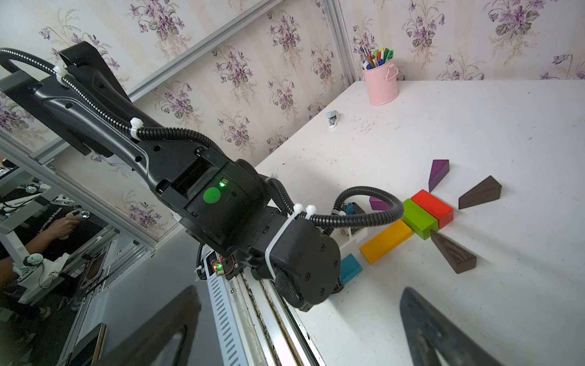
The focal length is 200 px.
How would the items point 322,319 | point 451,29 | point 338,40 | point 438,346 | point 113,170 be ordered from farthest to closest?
point 338,40, point 113,170, point 451,29, point 322,319, point 438,346

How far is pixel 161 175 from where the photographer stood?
0.622 feet

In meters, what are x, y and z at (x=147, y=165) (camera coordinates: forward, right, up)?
(0.196, -0.142, 0.015)

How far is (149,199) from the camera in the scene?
70.0 centimetres

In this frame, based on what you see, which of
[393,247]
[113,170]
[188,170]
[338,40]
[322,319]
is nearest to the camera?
[188,170]

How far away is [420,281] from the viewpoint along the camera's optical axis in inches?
12.19

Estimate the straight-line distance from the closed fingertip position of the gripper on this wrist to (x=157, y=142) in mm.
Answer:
195

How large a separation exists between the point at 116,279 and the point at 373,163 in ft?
2.950

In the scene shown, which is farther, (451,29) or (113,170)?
(113,170)

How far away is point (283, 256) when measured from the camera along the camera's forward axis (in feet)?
0.512

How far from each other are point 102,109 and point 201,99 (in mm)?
521

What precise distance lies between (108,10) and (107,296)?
30.13 inches

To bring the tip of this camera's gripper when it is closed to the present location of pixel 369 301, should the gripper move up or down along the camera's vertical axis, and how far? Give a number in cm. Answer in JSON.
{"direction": "down", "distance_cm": 12.5}

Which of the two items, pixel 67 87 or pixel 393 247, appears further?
pixel 393 247

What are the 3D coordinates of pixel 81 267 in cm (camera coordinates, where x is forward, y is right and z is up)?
(93.8, -98.1, -36.6)

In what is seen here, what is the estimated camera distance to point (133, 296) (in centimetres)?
59.5

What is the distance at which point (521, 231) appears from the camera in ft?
0.966

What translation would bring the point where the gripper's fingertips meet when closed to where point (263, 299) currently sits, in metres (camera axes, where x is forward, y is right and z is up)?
(0.309, -0.063, -0.165)

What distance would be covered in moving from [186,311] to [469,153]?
20.85 inches

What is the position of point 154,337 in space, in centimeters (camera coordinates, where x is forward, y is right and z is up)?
(6.8, -4.7, -4.8)

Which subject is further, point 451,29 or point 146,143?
point 451,29

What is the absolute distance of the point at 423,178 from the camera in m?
0.425

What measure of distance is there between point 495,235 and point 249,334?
1.405ft

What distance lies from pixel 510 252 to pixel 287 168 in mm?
528

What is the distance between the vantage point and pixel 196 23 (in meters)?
0.600

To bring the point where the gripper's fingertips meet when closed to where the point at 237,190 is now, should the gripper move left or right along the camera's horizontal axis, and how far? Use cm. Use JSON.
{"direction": "left", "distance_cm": 5.6}

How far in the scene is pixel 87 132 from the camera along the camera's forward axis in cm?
21.8
